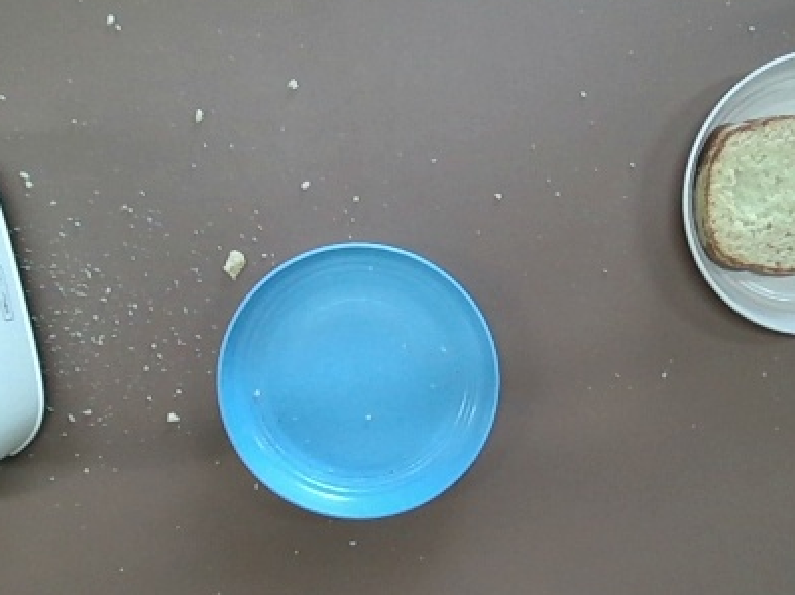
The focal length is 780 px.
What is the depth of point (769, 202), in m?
0.54
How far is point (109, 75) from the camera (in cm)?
53.8
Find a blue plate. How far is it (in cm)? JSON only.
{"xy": [356, 376], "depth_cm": 56.8}
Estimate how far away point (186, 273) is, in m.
0.56
